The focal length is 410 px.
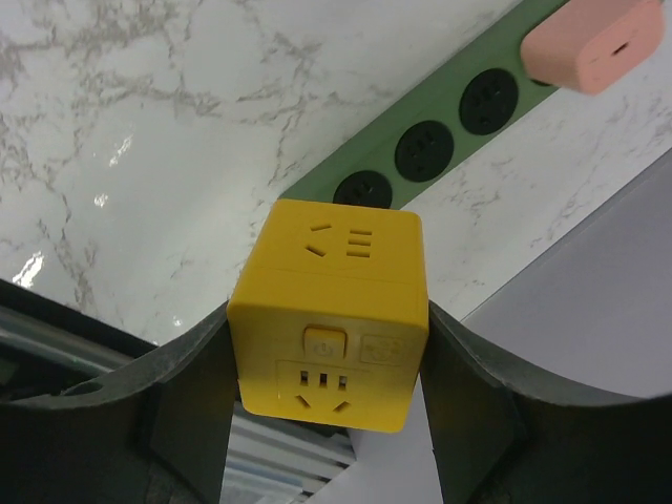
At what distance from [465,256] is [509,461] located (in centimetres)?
27.8

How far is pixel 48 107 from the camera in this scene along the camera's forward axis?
0.661 ft

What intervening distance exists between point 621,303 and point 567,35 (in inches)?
10.35

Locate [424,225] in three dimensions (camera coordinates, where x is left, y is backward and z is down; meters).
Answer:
(-0.067, -0.305, -0.021)

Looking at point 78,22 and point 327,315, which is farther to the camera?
point 78,22

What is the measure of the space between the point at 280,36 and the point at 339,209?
11.6cm

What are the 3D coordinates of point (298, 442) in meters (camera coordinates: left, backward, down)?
(0.036, -0.418, 0.194)

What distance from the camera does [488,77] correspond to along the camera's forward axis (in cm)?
22.3

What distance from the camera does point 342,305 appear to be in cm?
11.8

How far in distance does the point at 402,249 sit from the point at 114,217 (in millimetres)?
185

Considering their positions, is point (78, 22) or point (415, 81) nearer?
point (78, 22)

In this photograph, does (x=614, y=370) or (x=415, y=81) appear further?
(x=614, y=370)

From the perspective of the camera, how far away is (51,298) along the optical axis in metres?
0.259

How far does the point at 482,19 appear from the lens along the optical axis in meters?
0.234

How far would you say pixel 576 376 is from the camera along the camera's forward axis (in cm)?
35.3

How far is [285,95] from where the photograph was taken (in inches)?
8.99

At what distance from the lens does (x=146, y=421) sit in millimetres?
70

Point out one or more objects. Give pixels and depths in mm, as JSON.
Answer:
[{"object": "yellow cube plug", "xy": [331, 315], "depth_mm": 116}, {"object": "worktop", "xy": [158, 105], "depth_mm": 214}, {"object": "green power strip", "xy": [454, 128], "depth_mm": 235}]
